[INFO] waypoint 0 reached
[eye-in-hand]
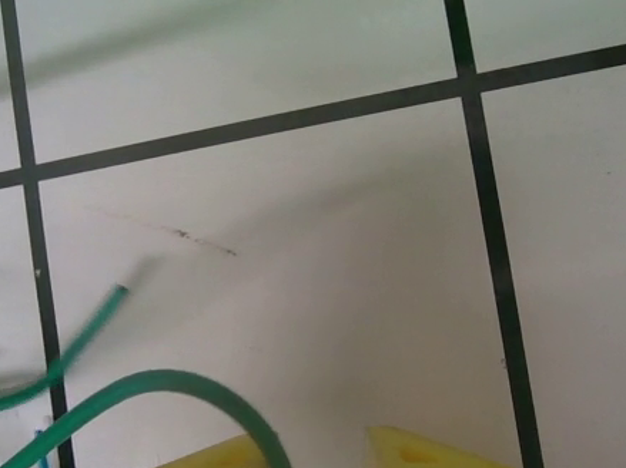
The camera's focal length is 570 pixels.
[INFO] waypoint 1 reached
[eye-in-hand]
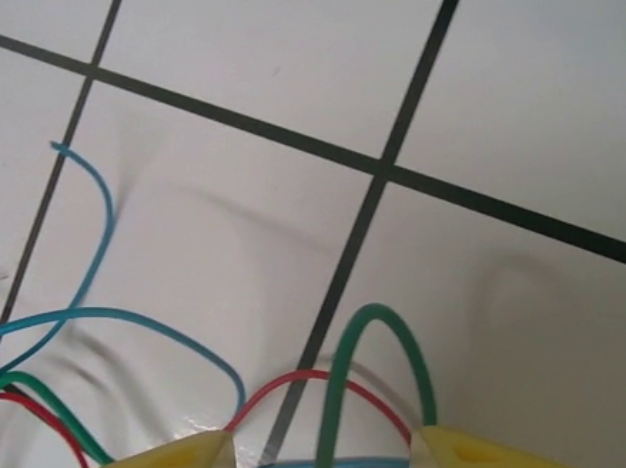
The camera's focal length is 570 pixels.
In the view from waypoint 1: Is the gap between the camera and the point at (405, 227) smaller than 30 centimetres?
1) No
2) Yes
2)
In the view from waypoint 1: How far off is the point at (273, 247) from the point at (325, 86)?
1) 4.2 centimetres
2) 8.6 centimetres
1)
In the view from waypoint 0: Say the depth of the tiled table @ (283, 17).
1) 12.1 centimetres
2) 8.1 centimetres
1)
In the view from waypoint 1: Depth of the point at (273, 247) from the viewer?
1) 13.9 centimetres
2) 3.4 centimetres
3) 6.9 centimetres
1)
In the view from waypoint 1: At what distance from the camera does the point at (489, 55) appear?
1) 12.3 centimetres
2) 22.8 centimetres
1)
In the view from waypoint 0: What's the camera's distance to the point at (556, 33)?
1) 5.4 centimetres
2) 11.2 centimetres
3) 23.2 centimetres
2)
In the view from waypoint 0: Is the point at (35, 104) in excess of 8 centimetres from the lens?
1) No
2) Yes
2)
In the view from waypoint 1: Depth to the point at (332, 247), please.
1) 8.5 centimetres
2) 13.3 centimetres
2)
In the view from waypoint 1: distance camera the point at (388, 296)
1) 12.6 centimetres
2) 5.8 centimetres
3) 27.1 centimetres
1)
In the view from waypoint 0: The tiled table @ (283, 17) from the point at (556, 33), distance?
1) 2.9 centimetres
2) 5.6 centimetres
2)
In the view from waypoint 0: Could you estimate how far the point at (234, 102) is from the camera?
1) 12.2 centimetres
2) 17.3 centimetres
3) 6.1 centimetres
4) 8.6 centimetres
1)
